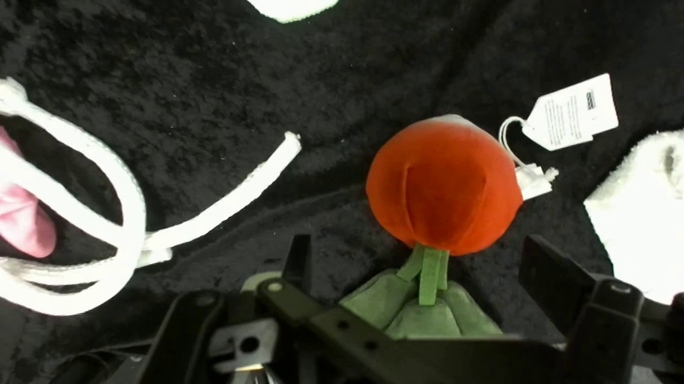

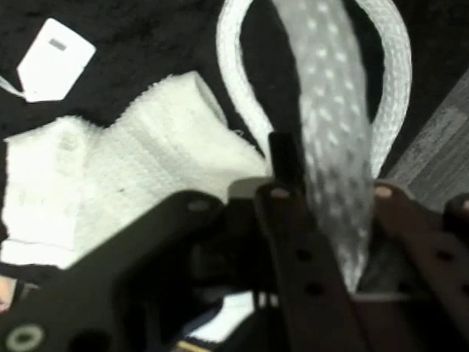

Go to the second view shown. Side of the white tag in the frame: left.
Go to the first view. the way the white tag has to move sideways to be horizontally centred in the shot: left.
